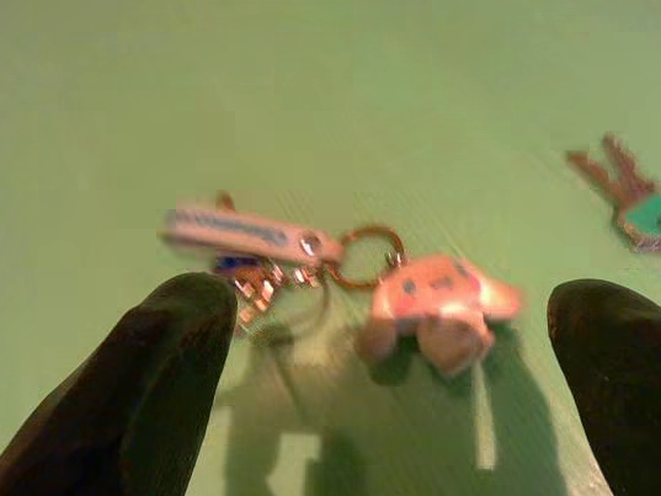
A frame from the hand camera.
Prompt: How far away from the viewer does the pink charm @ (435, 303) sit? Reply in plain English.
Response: Somewhere near 134 millimetres.

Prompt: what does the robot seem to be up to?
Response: reaching to pick up a keychain

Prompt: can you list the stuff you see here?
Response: keychain with a pink charm and strap, keys, gripper fingers

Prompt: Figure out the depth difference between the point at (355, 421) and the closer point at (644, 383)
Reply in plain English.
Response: 74 millimetres behind.

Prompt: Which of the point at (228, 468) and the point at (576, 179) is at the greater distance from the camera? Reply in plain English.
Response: The point at (576, 179) is the farther one.

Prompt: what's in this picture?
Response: two dark gripper fingers are over a green surface with a keychain that has a pink figure and a strap, and there are some keys off to the right.

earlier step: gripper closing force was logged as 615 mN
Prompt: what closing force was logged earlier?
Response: 615 mN

